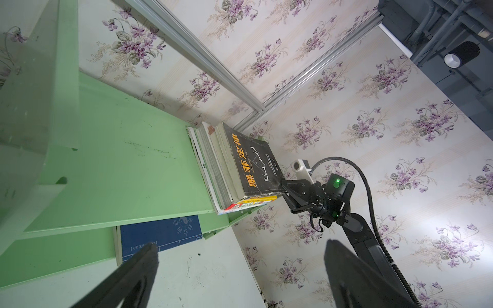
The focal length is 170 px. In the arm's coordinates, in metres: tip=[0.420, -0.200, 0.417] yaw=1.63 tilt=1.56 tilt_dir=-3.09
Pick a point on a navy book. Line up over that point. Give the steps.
Navy book: at (172, 232)
Going straight down, the gripper lands: below the picture
Error right in the picture ~ 0.070 m
Error up in the picture ~ 0.188 m
Picture right, in the arm's axes = (cos(yaw), sin(yaw)) = (cos(1.63), sin(1.63)) = (-0.059, 0.998)
Picture up, in the arm's axes = (-sin(yaw), cos(yaw)) = (-0.998, -0.059)
Move = error right * picture right + error up * picture up = 0.070 * (-0.059, 0.998) + 0.188 * (-0.998, -0.059) = (-0.192, 0.059) m
Goal = tip + move = (0.420, -0.200) + (-0.192, 0.059) = (0.228, -0.141) m
Length of the move = sqrt((-0.192)**2 + 0.059**2) = 0.201 m
Lined up already (within 0.02 m)? 0.201 >= 0.02, so no
